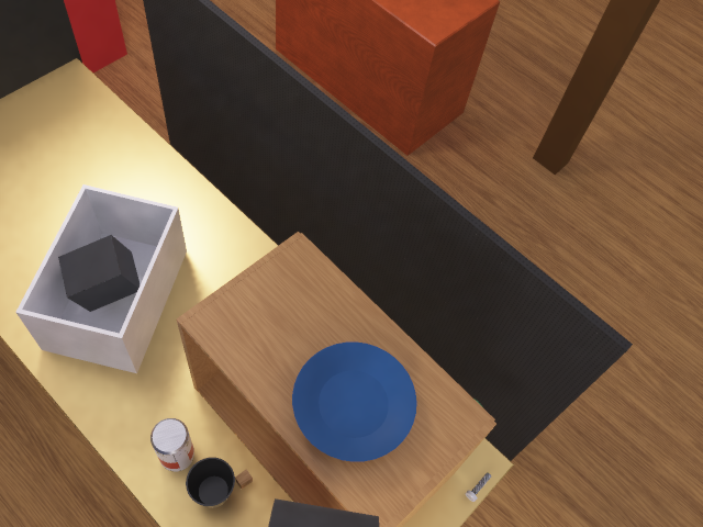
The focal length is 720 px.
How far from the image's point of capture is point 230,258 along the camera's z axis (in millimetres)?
1592

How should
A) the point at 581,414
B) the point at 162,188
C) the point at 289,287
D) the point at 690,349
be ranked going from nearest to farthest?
1. the point at 289,287
2. the point at 162,188
3. the point at 581,414
4. the point at 690,349

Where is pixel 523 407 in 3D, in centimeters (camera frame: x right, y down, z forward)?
(41.9, 35.2, 174.2)

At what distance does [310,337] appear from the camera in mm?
1171

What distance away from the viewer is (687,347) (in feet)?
7.54

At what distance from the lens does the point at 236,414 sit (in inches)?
55.15

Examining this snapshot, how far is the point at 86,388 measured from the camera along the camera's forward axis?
1.41m

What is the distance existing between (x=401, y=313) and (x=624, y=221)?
1077mm

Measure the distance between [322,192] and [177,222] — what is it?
0.47m

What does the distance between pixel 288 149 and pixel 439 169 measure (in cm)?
89.4

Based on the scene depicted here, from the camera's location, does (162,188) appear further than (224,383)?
Yes

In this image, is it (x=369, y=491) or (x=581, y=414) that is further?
(x=581, y=414)

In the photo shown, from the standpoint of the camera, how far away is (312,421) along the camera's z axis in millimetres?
1089

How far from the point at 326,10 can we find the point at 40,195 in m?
1.23

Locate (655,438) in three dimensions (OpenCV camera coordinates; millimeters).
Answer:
(905, 522, 2131)

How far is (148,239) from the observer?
156.9 centimetres

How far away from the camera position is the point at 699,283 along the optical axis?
2430 millimetres
